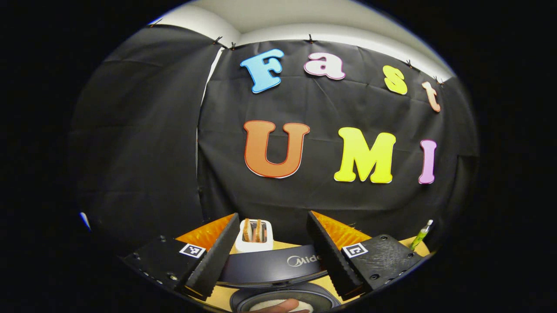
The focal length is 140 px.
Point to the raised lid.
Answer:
[272, 266]

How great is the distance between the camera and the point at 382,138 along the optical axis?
0.597 meters

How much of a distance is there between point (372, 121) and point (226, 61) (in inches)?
40.37

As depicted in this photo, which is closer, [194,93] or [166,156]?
[166,156]

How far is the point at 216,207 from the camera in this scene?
2.378 feet

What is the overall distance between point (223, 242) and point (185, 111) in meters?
0.742

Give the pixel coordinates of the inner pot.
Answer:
(262, 302)

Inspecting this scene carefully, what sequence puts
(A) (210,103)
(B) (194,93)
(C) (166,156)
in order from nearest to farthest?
(C) (166,156) < (B) (194,93) < (A) (210,103)

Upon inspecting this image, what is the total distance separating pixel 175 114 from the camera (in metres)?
0.524

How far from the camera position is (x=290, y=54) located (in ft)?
2.030

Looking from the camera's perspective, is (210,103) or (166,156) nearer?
(166,156)

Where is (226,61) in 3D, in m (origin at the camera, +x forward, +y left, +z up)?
(0.675, 0.350, 0.761)

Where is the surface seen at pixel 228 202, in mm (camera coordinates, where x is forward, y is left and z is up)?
(710, 274, -280)

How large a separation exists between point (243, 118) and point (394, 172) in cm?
92.4

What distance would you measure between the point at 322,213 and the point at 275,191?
283 millimetres

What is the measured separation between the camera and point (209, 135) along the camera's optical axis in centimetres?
68.5

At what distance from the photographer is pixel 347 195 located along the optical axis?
639 millimetres

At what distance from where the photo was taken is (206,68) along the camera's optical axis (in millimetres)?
595

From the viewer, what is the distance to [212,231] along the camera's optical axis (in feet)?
0.324
